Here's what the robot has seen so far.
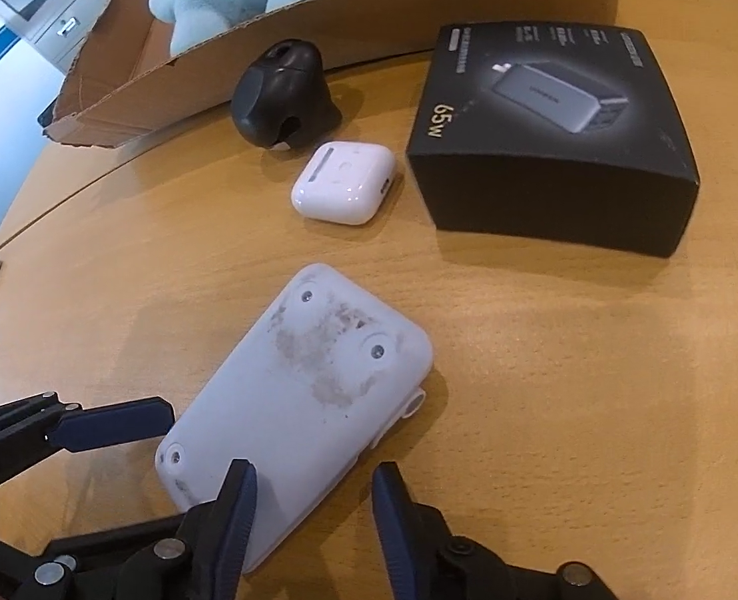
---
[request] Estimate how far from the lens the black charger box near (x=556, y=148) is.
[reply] 11.3 cm.
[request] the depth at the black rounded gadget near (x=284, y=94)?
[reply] 18.7 cm.
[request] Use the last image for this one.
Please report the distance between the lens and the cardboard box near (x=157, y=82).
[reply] 22.4 cm.
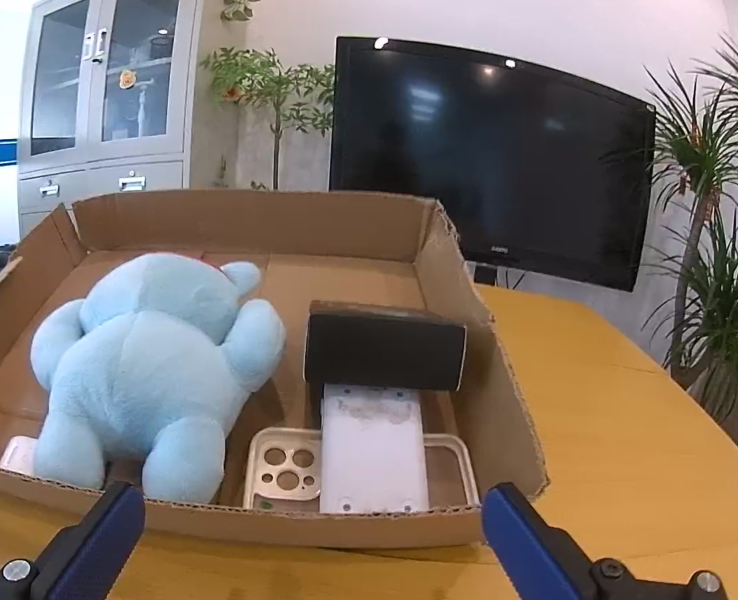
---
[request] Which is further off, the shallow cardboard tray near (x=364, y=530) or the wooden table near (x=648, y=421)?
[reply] The wooden table.
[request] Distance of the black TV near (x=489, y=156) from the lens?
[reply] 123.1 cm.
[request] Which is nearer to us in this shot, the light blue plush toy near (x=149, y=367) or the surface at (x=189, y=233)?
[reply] The light blue plush toy near (x=149, y=367).
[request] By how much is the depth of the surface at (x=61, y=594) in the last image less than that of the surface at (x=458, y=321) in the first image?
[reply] 10.1 cm.
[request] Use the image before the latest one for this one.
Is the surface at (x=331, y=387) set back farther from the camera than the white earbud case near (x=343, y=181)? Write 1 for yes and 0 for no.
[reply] 0
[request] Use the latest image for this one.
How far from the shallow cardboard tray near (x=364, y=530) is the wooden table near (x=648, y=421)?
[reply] 47.6 cm.
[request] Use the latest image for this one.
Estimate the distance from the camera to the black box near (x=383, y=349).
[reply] 25.8 cm.
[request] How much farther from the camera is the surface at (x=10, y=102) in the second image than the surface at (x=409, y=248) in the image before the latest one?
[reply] 86.8 cm.
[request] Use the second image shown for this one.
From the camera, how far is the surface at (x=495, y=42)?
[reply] 126.6 cm.
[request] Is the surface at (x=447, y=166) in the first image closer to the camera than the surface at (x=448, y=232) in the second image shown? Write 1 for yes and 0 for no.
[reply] 1
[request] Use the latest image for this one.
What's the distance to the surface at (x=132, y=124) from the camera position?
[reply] 114.0 cm.
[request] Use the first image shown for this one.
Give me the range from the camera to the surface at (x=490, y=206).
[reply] 14.4 cm.
